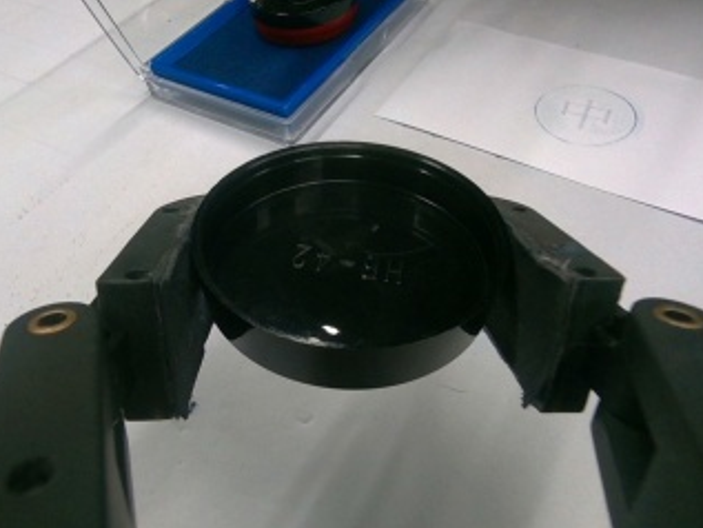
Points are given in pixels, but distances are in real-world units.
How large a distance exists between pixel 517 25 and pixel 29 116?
9.91 inches

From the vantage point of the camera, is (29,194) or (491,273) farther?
(29,194)

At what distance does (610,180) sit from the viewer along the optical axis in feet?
0.611

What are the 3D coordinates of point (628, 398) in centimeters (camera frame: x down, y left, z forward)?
(2.0, -4.0, 7.3)

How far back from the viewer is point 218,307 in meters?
0.084

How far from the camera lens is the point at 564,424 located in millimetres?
135

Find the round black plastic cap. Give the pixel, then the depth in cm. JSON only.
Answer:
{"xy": [342, 282], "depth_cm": 10.1}

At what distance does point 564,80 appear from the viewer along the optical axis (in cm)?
22.2

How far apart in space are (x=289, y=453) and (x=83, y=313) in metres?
0.079

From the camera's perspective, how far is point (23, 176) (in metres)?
0.204

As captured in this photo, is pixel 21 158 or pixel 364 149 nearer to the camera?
pixel 364 149

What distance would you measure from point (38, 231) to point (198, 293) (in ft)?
0.446

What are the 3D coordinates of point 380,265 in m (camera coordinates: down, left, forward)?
(0.000, -0.006, 0.105)

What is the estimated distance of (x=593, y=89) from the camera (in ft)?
0.714

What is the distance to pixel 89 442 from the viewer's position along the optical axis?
0.051 m

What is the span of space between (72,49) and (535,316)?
29.6 centimetres

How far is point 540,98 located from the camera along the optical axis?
21.6 centimetres

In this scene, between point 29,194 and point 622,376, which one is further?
point 29,194
